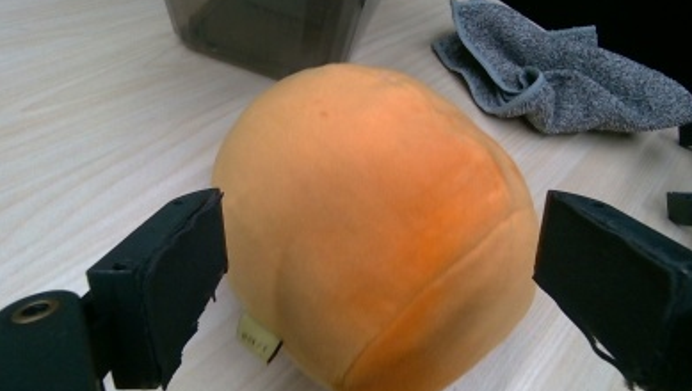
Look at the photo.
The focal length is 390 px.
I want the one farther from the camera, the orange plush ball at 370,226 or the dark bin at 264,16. I think the dark bin.
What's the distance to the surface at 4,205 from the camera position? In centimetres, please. I'd estimate 19.0cm.
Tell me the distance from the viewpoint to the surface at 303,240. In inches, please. Depth: 4.7in.
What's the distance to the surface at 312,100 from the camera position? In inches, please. The depth is 5.2in.
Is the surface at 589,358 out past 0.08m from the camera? yes
